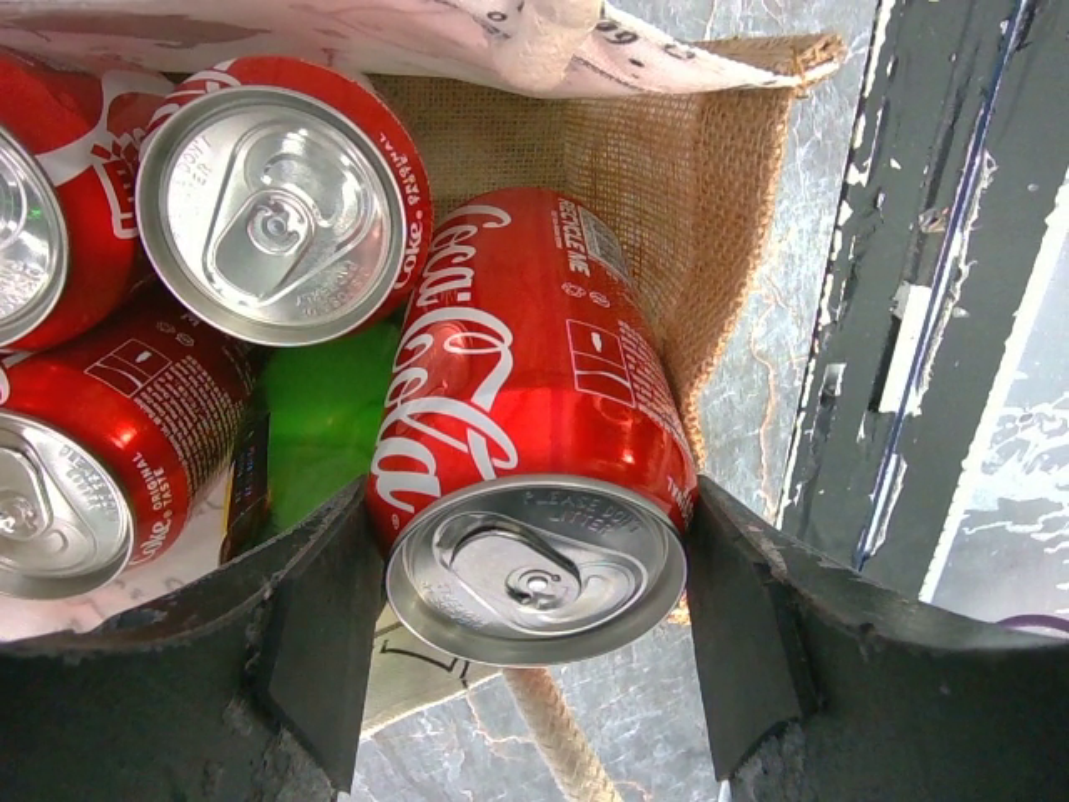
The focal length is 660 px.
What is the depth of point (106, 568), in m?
0.162
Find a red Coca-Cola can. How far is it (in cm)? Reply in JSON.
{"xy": [72, 117], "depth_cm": 13.1}
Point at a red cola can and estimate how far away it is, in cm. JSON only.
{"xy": [531, 483], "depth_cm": 10.4}
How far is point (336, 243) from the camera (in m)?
0.139
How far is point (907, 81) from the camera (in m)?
0.268
